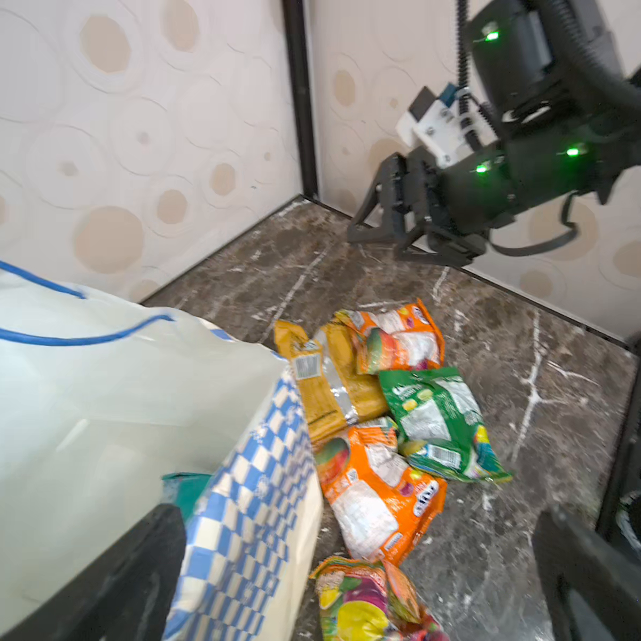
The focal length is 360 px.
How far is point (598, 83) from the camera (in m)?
0.204
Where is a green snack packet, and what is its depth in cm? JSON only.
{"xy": [444, 437], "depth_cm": 44.4}
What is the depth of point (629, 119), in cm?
19.5
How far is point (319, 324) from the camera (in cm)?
59.0
